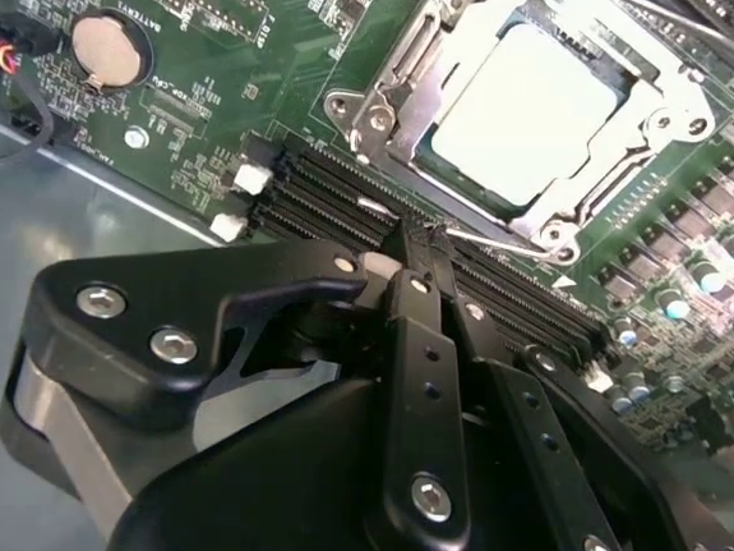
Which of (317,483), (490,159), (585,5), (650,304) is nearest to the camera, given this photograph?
(317,483)

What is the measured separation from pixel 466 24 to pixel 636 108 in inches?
2.13

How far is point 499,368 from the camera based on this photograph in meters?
0.098

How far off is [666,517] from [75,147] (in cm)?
19.4

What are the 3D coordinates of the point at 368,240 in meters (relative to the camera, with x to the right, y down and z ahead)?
(0.001, -0.012, 0.182)

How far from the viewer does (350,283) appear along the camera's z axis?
0.106m

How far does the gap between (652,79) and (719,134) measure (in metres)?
0.030

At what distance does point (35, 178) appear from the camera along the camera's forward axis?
159 mm

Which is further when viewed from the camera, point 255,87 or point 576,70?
point 255,87

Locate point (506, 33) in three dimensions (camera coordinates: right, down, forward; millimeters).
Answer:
(38, -65, 135)

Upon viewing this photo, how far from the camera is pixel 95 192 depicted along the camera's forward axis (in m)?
0.169

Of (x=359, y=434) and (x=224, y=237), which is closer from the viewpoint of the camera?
(x=359, y=434)

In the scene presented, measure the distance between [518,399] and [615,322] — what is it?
0.123 m

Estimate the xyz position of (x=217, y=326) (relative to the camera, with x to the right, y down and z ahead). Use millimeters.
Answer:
(-23, 8, 78)

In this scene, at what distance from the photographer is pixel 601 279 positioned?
0.587ft

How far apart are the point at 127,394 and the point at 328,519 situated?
3.1 centimetres

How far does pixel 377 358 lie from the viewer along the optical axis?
0.318 ft

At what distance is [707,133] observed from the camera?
5.84 inches

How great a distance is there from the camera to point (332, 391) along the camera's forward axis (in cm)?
8.3

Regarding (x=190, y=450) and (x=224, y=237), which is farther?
(x=224, y=237)

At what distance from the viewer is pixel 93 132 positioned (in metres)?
0.171

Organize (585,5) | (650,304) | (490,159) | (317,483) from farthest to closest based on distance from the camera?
(650,304) → (490,159) → (585,5) → (317,483)
